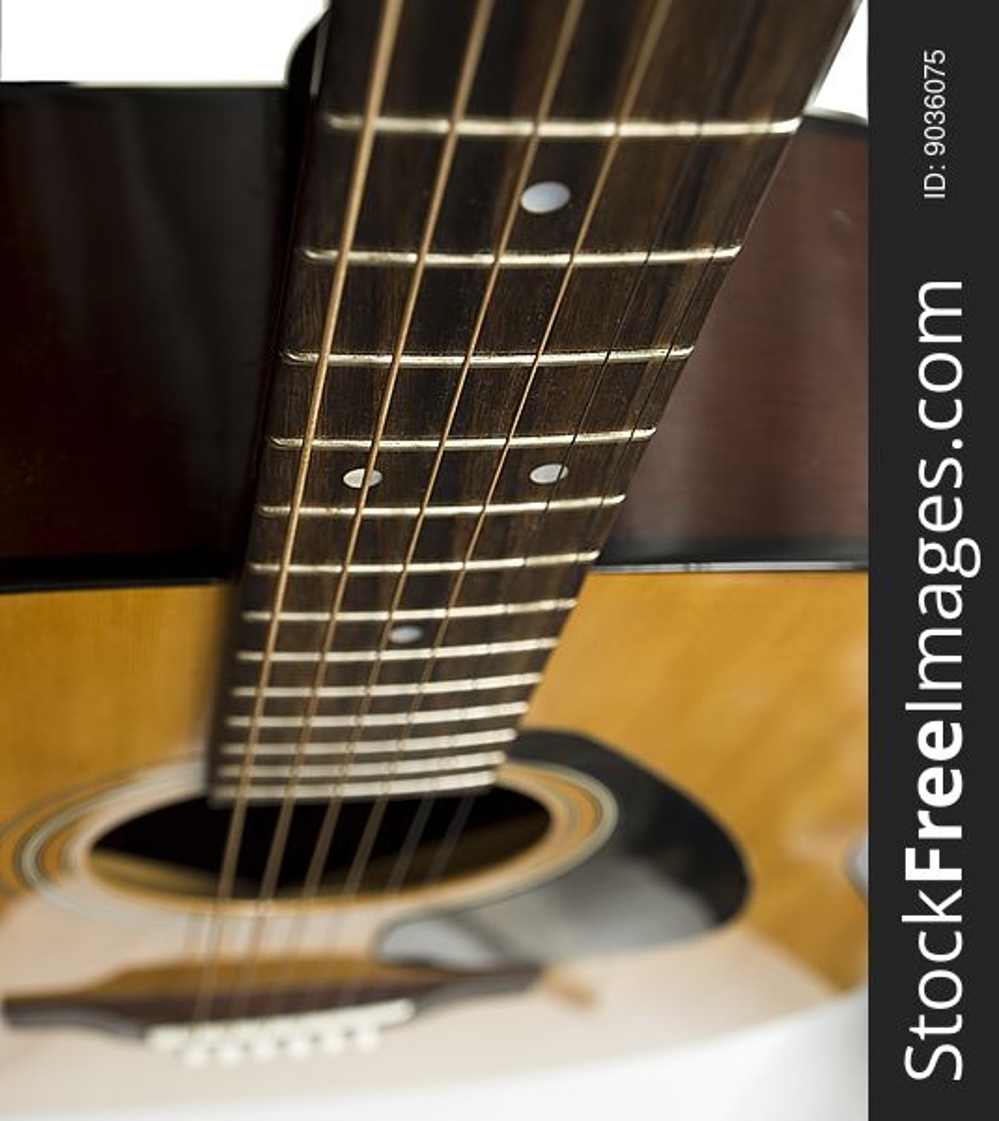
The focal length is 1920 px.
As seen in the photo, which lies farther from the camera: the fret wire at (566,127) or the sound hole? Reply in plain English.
Between the fret wire at (566,127) and the sound hole, the one lying at greater depth is the sound hole.
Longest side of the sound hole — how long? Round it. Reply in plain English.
Tip to tip, the sound hole measures about 9 cm.
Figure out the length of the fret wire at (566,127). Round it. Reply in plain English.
Judging from the image, the fret wire at (566,127) is about 6 cm long.
